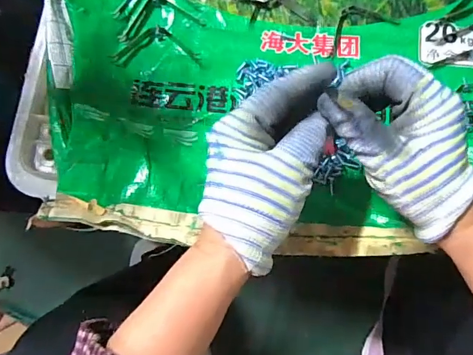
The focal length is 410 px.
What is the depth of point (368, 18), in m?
0.385
